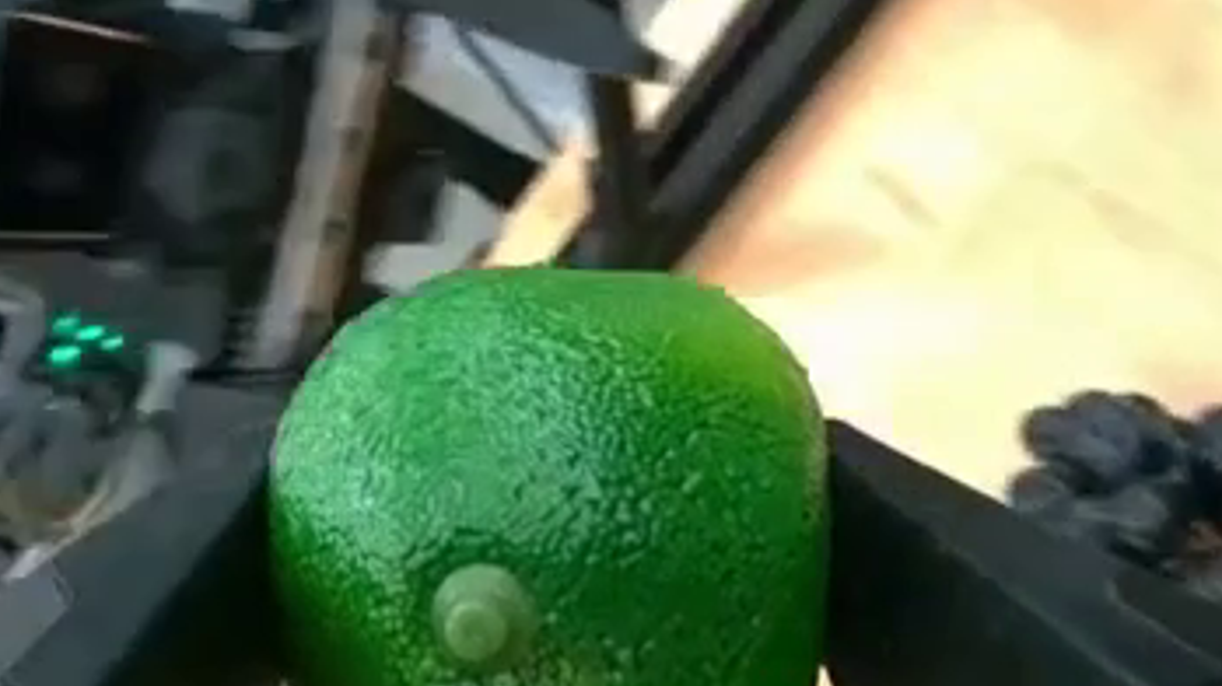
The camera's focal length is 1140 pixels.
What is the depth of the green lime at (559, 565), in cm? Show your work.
Physical size: about 4.2 cm
Edges: (274, 565), (824, 565)
Size in the image = 824 - 274 = 550 px
Distance from the camera = focal length * physical size / size in the image = 1140 * 4.2 / 550 = 8.7 cm
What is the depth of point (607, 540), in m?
0.08
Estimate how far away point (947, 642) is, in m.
0.08
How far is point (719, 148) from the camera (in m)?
0.53
